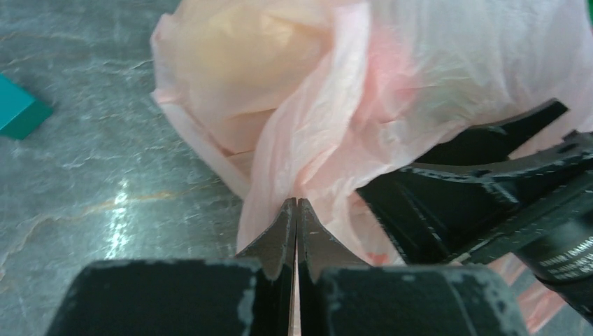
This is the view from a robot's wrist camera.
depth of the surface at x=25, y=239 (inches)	6.9
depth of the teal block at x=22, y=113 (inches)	6.3
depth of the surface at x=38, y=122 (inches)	7.0
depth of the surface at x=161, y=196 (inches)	8.0
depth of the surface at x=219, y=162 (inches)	8.1
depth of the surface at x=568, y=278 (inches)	6.1
